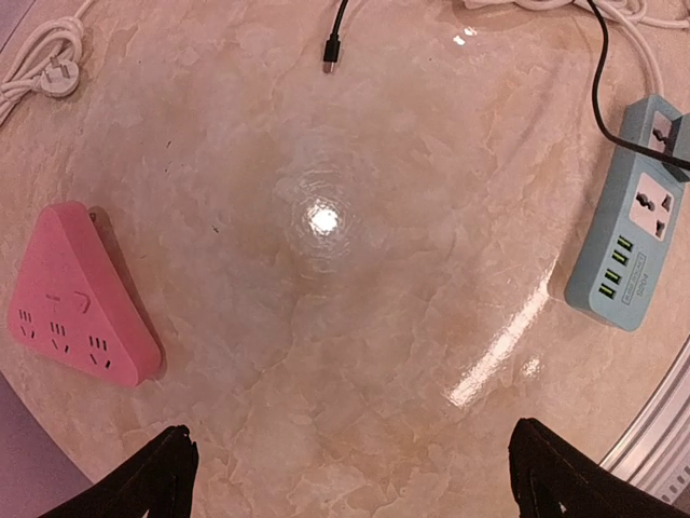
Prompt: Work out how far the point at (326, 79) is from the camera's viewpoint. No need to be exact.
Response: 9 inches

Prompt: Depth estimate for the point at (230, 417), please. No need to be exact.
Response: 9 inches

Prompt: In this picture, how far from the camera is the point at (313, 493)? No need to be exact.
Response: 9 inches

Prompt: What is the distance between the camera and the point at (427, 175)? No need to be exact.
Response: 9 inches

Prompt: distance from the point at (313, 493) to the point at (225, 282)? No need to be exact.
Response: 6 inches

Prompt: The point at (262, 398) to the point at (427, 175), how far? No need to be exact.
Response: 7 inches

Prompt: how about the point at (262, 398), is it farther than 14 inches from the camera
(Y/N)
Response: N

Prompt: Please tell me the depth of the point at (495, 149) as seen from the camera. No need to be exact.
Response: 9 inches

